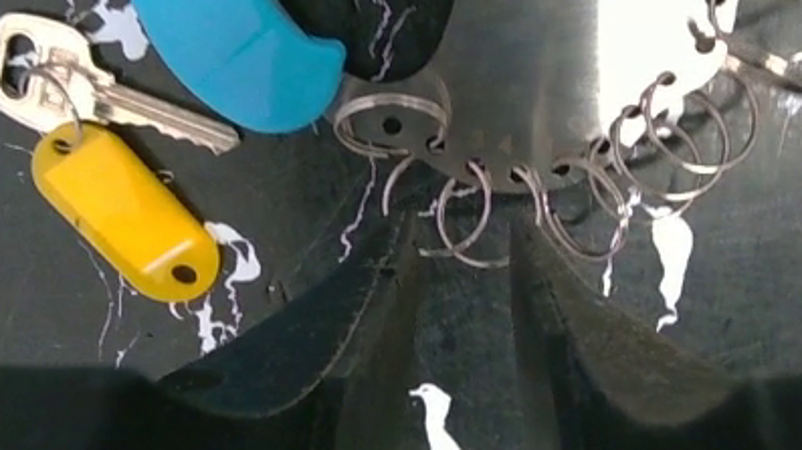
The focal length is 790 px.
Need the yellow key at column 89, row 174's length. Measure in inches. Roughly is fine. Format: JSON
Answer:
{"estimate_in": 2}
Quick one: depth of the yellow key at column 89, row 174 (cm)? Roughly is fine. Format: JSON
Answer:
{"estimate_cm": 17}
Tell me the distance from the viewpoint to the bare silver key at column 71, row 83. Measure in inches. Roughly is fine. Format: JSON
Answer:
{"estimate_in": 6}
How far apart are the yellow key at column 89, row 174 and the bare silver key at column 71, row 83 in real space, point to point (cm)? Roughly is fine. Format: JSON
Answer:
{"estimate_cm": 2}
